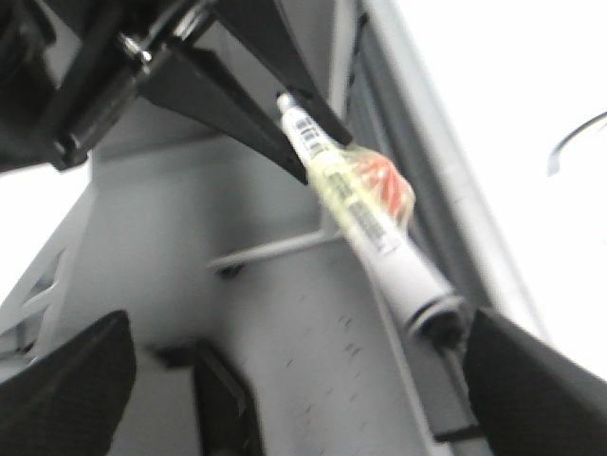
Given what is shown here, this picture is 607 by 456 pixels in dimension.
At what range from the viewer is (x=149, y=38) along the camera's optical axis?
169 millimetres

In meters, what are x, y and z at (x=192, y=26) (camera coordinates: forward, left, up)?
(0.167, 0.041, 0.068)

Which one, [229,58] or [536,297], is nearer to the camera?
[229,58]

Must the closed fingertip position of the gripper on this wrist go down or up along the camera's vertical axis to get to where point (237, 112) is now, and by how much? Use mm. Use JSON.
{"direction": "up", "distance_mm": 72}

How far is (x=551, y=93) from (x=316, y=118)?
0.450 ft

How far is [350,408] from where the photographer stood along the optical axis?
0.270 feet

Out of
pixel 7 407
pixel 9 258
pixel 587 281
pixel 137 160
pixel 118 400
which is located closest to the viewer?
pixel 7 407

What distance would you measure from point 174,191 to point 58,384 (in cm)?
128.4

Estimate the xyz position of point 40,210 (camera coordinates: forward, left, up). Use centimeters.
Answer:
(39.9, 22.7, 0.7)

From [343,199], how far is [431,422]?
10.0 cm

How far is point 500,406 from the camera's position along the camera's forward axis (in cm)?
9.2

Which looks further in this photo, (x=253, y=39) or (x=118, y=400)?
(x=253, y=39)

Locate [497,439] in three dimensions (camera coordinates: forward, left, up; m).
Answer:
(0.093, -0.038, -0.044)

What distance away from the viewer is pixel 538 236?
242 millimetres

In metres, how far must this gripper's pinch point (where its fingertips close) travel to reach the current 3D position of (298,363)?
1.022

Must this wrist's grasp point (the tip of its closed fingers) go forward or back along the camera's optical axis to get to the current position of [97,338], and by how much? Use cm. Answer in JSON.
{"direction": "back", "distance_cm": 2.6}

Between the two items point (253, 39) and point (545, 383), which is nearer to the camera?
point (545, 383)

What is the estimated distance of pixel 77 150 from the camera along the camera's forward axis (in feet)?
0.652

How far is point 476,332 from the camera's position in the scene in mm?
103

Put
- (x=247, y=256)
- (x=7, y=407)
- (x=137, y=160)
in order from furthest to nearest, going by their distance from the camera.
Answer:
(x=137, y=160) > (x=247, y=256) > (x=7, y=407)

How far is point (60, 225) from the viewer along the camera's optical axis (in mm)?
399

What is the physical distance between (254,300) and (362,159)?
1026 mm

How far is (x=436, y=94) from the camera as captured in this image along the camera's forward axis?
0.978ft

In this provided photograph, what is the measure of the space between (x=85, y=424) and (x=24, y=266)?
37.6 centimetres

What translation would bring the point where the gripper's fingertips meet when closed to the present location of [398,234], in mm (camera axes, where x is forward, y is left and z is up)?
(32, -29, 27)

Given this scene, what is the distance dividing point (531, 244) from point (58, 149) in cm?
23.1

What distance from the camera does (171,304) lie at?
1170mm
